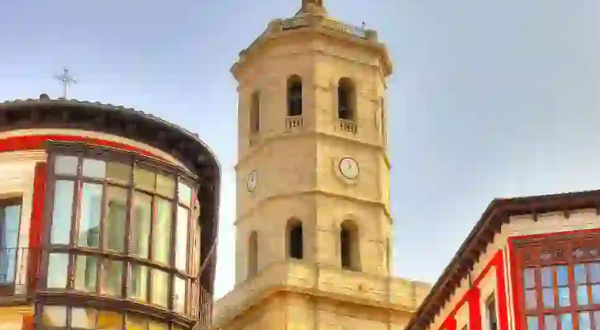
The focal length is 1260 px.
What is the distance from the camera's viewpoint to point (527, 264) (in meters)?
37.0

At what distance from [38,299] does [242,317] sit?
32765 mm

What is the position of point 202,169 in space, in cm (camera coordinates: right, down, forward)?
(-274, 12, 3538)

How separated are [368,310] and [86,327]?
32717 mm

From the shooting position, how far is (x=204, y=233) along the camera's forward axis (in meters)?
36.9

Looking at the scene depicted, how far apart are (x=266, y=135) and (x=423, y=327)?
21.3 meters

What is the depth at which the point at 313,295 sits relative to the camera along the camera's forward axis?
6000 cm

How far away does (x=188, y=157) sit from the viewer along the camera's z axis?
113 feet

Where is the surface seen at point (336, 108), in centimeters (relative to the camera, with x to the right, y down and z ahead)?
(189, -297, 6579)

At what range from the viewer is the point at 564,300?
3636cm

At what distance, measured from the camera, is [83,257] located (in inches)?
1196

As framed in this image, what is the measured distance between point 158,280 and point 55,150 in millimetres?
4145

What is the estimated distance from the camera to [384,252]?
211 ft

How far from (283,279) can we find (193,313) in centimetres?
2757

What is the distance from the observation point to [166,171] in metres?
32.6

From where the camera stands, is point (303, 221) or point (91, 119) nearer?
point (91, 119)

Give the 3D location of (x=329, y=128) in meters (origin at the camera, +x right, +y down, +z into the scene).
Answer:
(1.52, -1.89, 65.16)

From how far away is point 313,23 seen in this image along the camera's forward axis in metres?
67.2

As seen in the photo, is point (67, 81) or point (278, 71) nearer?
point (67, 81)

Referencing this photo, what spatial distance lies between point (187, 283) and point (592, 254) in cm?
1210
